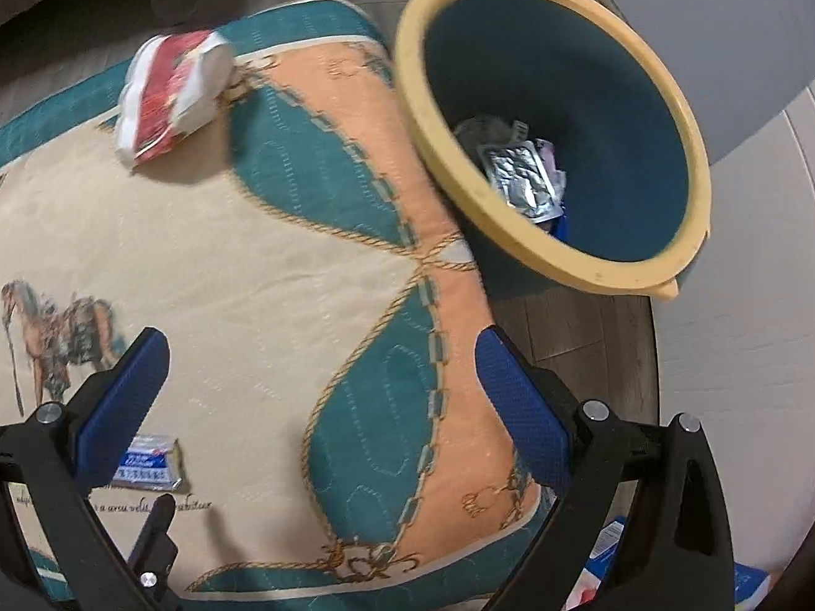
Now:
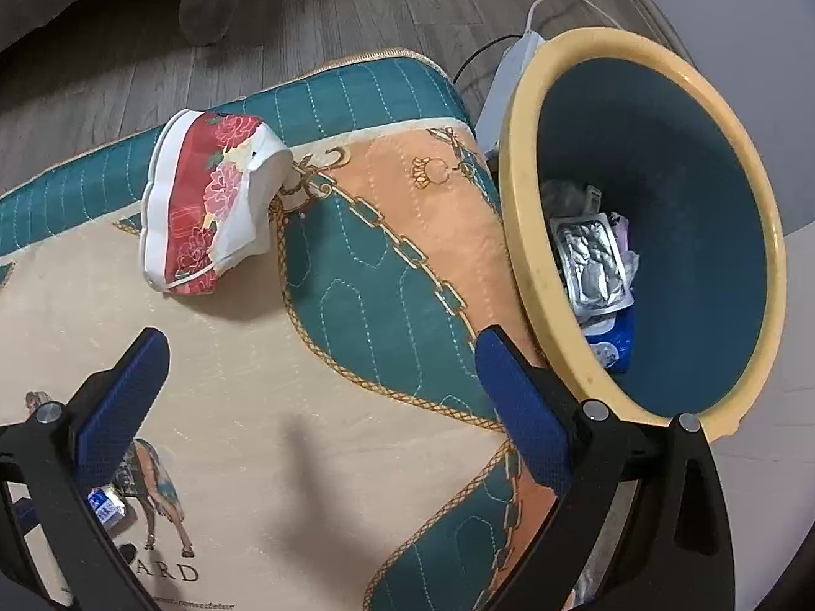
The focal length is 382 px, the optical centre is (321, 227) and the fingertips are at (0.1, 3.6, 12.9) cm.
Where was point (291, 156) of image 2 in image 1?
[235, 59]
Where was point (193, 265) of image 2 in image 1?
[156, 133]
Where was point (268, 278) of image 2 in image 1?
[214, 147]
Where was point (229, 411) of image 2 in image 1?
[177, 257]
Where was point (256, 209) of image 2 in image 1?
[205, 78]
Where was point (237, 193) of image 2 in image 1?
[192, 72]
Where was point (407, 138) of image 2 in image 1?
[325, 47]
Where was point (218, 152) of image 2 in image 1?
[180, 55]
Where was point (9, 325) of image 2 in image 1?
out of view
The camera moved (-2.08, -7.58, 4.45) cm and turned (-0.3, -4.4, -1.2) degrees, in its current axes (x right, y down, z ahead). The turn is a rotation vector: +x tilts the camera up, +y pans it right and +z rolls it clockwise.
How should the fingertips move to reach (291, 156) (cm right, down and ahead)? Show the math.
Same point in image 1: (235, 59)
Lens distortion: too large to triangulate
Depth by eye ≈ 16.7 cm
Right of the camera = (x − centre x) × depth / focal length = (291 − 321) × 16.7 / 382 = -1.3 cm
Down from the camera = (y − centre y) × depth / focal length = (156 − 227) × 16.7 / 382 = -3.1 cm
Offset = (right, down, depth) − fingertips = (-1.3, -3.1, 16.7) − (0.1, 3.6, 12.9) = (-1.4, -6.7, 3.8) cm
Would closing now pinch that exact spot? no
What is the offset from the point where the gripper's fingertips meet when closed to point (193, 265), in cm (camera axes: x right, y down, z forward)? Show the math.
Same point in image 1: (156, 133)
Lens distortion: too large to triangulate
Depth by eye ≈ 16.8 cm
Right of the camera ≈ -5.9 cm
Down from the camera ≈ 1.7 cm
Offset = (right, down, depth) − fingertips = (-5.9, 1.7, 16.8) − (0.1, 3.6, 12.9) = (-6.0, -1.9, 3.9) cm
Would closing now pinch that exact spot? no
